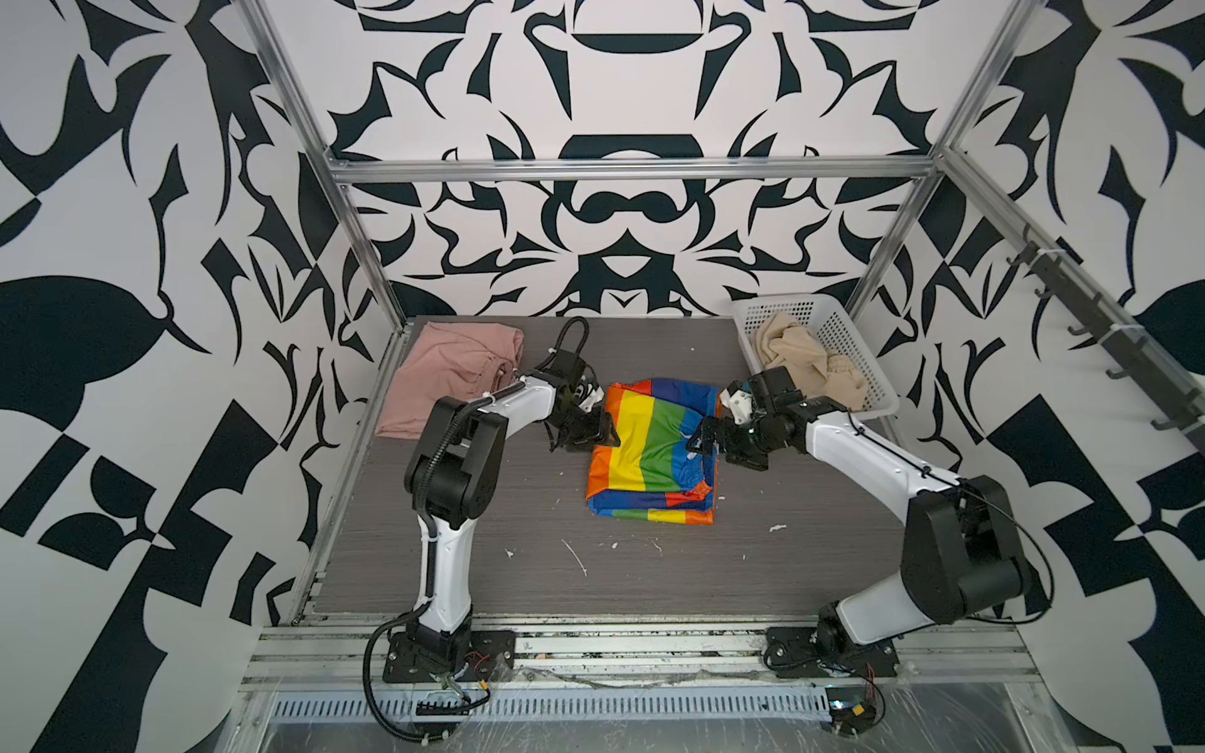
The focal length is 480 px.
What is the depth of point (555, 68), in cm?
83.5
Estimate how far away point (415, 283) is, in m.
1.205
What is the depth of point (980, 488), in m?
0.468
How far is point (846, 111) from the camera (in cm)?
89.2
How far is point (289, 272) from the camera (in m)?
0.866
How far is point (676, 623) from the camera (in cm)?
80.5
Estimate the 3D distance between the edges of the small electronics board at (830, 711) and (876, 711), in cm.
6.6
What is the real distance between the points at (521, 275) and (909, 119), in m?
0.872
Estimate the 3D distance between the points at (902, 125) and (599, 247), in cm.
65.1
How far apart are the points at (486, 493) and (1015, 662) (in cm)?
87.5
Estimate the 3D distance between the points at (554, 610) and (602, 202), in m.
0.812
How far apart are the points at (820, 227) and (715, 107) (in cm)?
39.5
